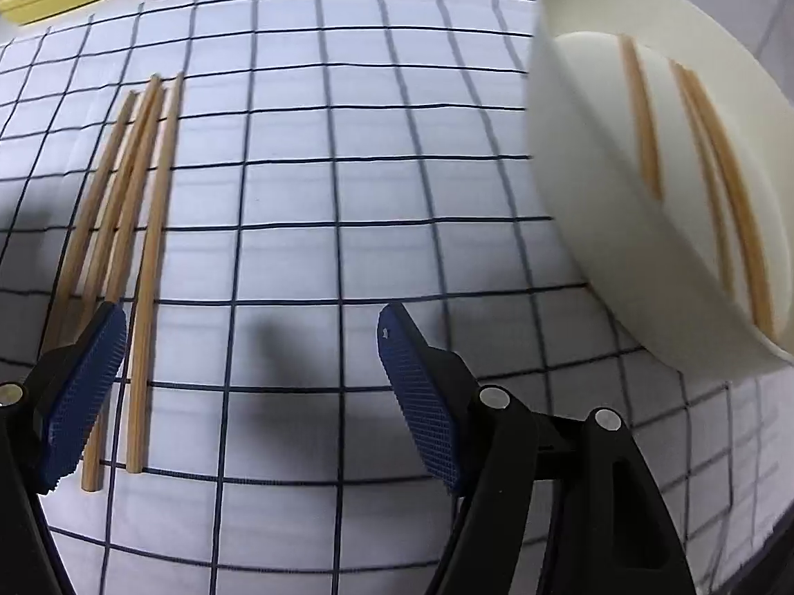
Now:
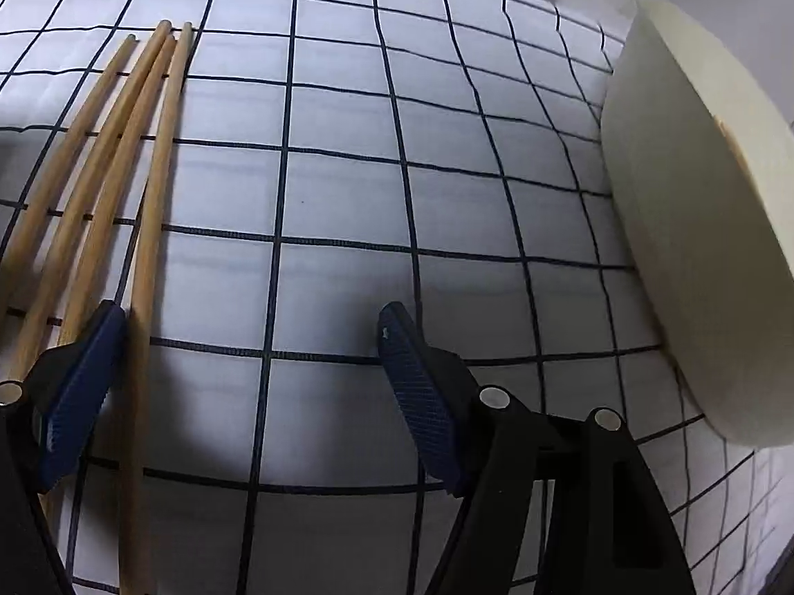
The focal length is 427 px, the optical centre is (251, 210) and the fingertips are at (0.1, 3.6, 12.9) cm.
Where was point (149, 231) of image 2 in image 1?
[154, 235]
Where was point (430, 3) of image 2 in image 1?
[370, 13]
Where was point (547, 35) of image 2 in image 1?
[483, 17]
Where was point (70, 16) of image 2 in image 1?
[84, 78]
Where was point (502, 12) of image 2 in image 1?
[437, 6]
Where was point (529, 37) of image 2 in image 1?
[464, 23]
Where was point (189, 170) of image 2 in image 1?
[182, 188]
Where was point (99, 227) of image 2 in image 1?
[122, 239]
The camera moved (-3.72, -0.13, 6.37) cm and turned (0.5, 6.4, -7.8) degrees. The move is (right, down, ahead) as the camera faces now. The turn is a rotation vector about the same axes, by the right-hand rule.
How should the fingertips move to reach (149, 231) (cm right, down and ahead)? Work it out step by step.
Match in image 1: (154, 235)
Lens distortion: small
Without the rotation = (154, 235) rotated by (-0.5, -6.4, 7.8) degrees = (100, 222)
Parallax in x = 100 - 149 = -49 px
Pixels from centre = 100 - 251 = -151 px
Depth = (focal length × move right - pixels from centre × move ahead) / parallax = (427 × (-3.72) - (-151) × 6.37) / (-49) = (-1588.44 - (-961.87)) / (-49) = -626.57 / (-49) = 12.8 cm
Right of the camera = (x - centre x) × depth / focal length = (149 - 251) × 12.8 / 427 = -3.1 cm
Down from the camera = (y - centre y) × depth / focal length = (231 - 210) × 12.8 / 427 = 0.6 cm
Offset = (right, down, depth) - fingertips = (-3.1, 0.6, 12.8) - (0.1, 3.6, 12.9) = (-3.2, -3.0, -0.1) cm
Would the fingertips close on that exact spot? no
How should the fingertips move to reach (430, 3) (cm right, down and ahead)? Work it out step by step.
Match in image 1: (370, 13)
Lens distortion: too large to triangulate
Estimated depth ≈ 22.3 cm
Right of the camera ≈ 11.0 cm
Down from the camera ≈ -12.7 cm
Offset = (right, down, depth) - fingertips = (11.0, -12.7, 22.3) - (0.1, 3.6, 12.9) = (10.9, -16.3, 9.4) cm
Would the fingertips close on that exact spot? no
